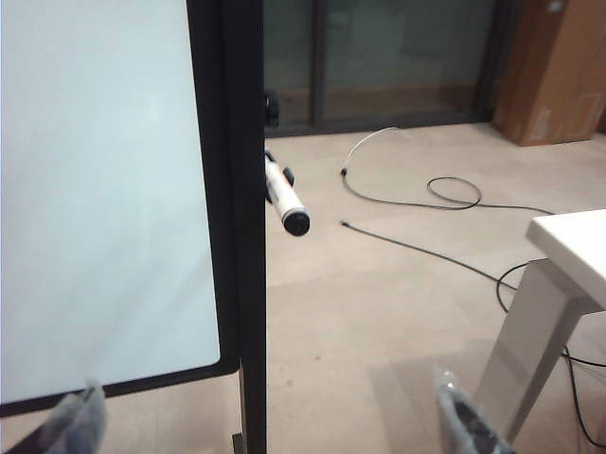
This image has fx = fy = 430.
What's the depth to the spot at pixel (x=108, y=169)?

0.25 m

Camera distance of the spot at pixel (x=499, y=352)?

0.51 m

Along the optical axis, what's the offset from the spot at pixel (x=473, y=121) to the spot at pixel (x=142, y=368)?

-2.45 m

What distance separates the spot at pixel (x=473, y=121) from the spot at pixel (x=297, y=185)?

1.44 m

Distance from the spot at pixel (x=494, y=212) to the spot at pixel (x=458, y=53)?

1.12 m

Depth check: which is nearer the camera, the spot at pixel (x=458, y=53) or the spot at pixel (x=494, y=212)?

the spot at pixel (x=494, y=212)

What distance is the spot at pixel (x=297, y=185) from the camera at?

2.04 m

